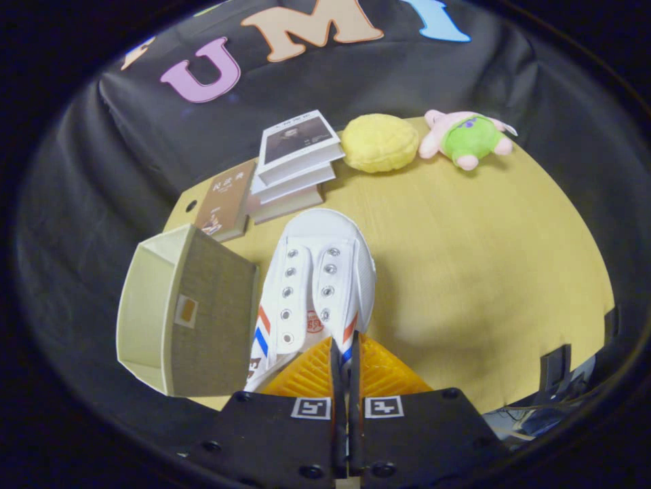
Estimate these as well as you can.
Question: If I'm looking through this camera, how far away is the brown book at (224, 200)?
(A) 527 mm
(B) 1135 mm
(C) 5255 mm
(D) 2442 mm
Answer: (A)

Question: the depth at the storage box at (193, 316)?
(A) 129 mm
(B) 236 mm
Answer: (B)

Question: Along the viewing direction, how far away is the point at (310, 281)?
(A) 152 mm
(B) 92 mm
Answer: (A)

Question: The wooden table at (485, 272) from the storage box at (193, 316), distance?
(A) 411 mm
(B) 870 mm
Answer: (A)

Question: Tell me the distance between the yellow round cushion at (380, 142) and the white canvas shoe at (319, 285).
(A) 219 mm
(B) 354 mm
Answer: (B)

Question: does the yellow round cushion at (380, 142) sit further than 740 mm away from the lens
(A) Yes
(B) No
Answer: (B)

